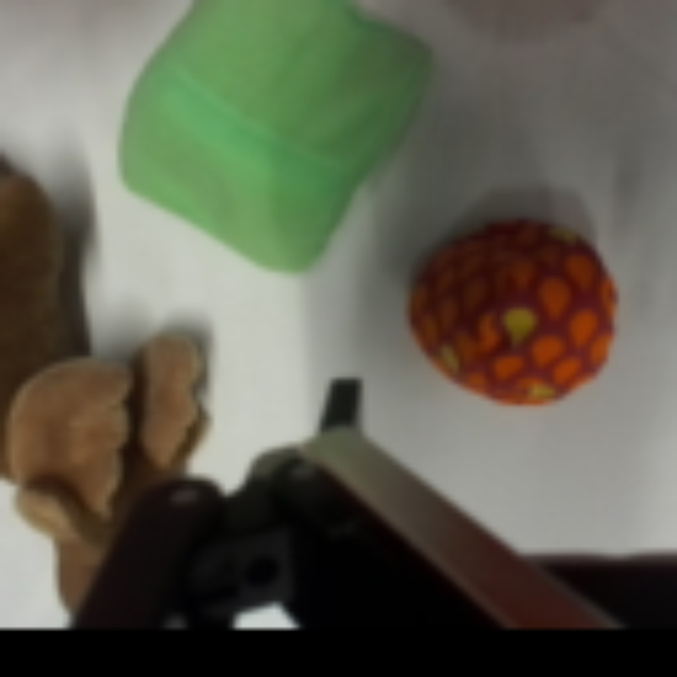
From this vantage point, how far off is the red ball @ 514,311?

20.6 centimeters.

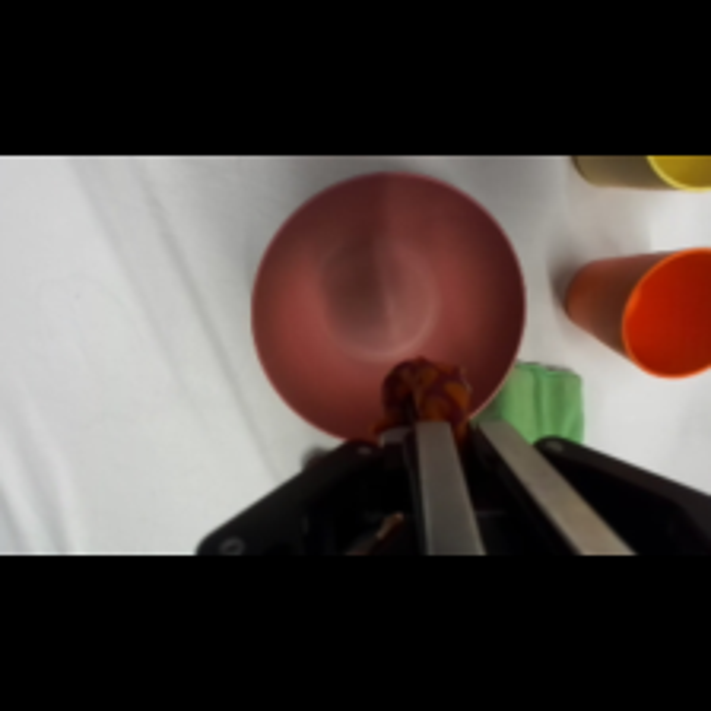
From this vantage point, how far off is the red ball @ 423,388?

13.5 centimeters.

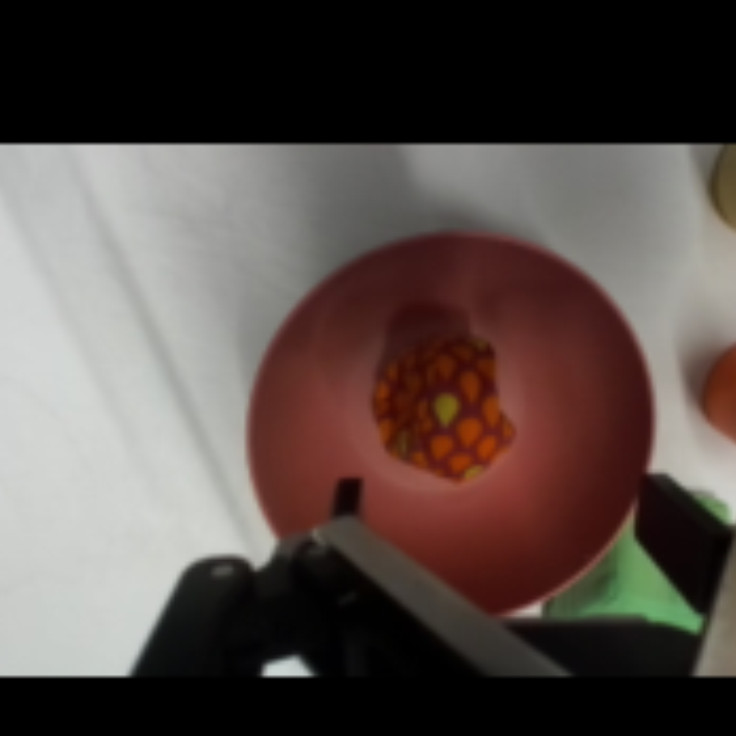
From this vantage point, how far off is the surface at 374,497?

27.4 centimeters.

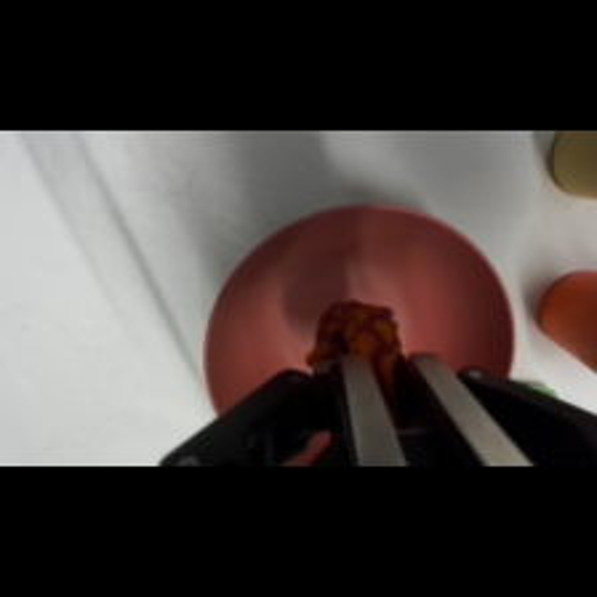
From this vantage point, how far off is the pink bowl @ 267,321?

23.0 centimeters.

